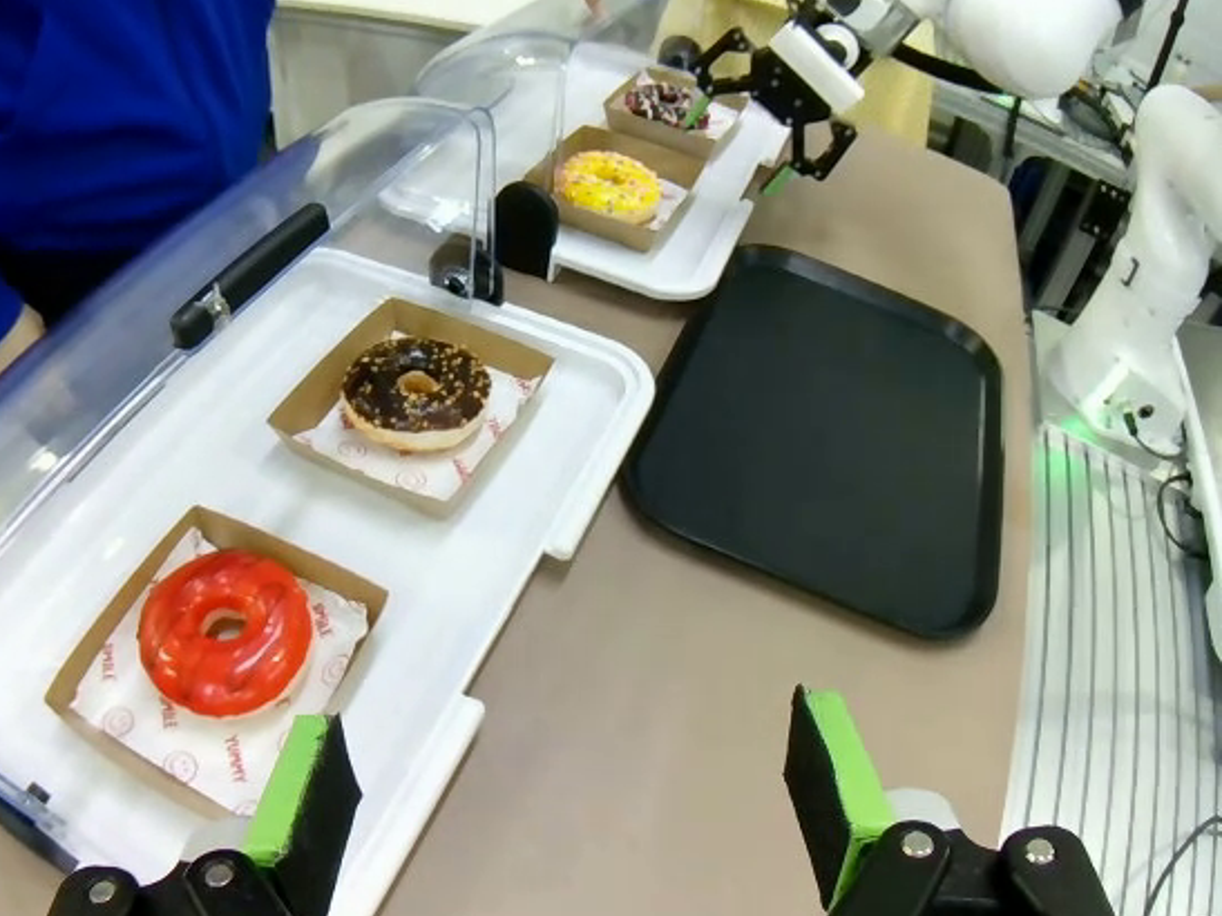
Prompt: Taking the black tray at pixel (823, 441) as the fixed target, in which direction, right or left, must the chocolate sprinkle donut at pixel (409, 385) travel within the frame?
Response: right

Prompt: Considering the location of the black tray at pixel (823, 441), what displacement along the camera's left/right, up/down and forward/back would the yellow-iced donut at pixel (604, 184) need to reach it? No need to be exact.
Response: 14 cm to the right, 23 cm down, 13 cm back

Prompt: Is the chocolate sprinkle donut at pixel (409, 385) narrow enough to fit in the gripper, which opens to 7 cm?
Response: no

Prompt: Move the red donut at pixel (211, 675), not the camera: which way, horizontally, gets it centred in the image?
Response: right

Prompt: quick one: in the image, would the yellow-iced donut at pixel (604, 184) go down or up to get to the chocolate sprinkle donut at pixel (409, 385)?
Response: down

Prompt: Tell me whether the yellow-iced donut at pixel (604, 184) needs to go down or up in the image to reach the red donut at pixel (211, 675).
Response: down

